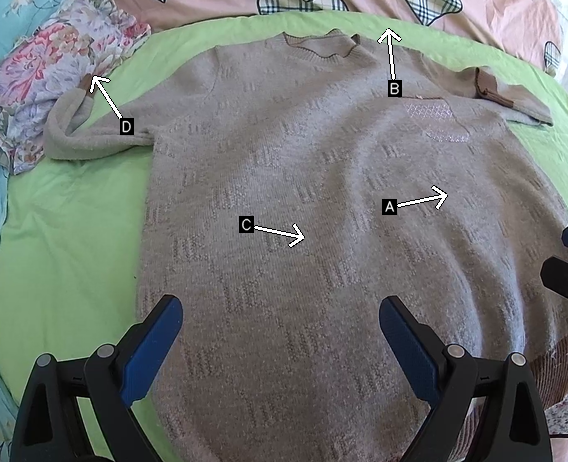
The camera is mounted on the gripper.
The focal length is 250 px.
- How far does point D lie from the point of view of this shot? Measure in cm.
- 32.4 centimeters
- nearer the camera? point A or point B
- point A
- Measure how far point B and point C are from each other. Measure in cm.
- 50.8 centimeters
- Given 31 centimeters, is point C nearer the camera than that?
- yep
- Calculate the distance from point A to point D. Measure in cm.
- 60.3 centimeters
